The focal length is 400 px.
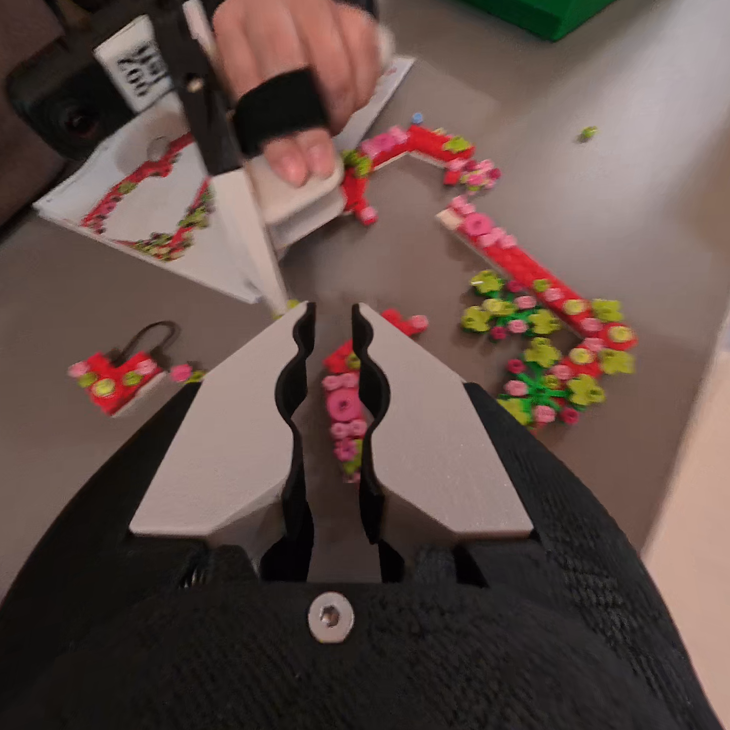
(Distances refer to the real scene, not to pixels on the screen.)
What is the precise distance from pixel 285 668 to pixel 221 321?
0.645 feet

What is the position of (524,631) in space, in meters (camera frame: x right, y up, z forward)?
(0.019, -0.033, 0.053)

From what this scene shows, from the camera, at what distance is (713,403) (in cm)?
21.0

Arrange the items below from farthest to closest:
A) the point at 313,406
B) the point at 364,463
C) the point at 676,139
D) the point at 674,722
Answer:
the point at 676,139, the point at 313,406, the point at 364,463, the point at 674,722

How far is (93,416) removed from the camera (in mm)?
196

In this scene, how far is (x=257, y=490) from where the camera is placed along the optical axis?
7.0cm

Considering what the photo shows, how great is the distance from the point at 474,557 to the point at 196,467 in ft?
0.17

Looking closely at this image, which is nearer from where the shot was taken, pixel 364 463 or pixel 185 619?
pixel 185 619

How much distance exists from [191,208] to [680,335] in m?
0.29

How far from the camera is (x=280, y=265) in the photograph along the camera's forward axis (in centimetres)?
23.5

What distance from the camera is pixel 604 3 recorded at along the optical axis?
0.32 m

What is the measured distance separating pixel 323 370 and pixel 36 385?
0.15 metres

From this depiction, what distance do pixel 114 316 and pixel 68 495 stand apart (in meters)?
0.10

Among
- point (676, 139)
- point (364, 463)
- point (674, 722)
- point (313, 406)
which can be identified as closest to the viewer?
point (674, 722)

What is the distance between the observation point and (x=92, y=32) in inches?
6.87

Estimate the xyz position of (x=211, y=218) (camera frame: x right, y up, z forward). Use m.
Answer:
(-0.102, 0.095, 0.245)

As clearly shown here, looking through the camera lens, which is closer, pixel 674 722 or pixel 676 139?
pixel 674 722

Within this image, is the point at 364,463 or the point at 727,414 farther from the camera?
the point at 727,414

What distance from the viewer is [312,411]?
0.663 feet

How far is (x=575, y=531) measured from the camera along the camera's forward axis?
6.9 cm

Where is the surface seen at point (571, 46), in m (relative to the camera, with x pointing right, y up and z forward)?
(0.163, 0.256, 0.319)

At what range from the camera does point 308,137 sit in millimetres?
167

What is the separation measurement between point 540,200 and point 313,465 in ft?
0.71
